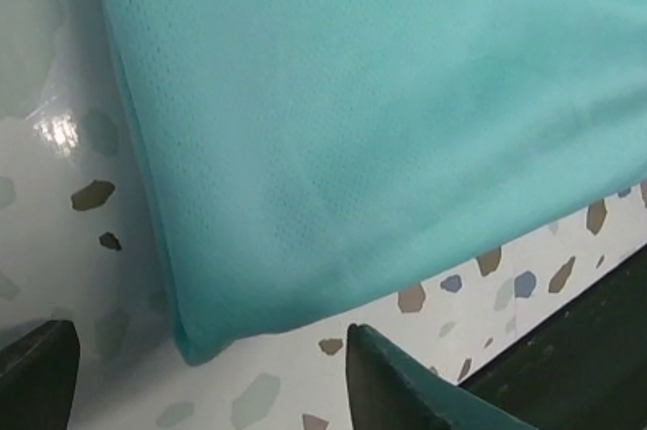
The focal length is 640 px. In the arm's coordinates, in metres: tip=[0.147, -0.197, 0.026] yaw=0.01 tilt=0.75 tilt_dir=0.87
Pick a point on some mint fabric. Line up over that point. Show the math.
Mint fabric: pixel (400, 46)
Going straight down, the gripper lands at: (203, 331)
Gap right in the picture ≈ 0.057 m
Gap up in the picture ≈ 0.064 m
Picture right, in the arm's axes = (cos(yaw), sin(yaw)) = (cos(0.01), sin(0.01)) = (1.000, 0.010)
Picture up, in the arm's axes = (-sin(yaw), cos(yaw)) = (-0.010, 1.000)
Move = gap right × picture right + gap up × picture up = 0.057 × (1.000, 0.010) + 0.064 × (-0.010, 1.000) = (0.056, 0.065) m
New position = tip + move = (0.147, -0.197) + (0.056, 0.065) = (0.203, -0.132) m
Length of the move = √(0.056² + 0.065²) = 0.086 m
Already lined up (within 0.02 m)? 0.086 ≥ 0.02, so no
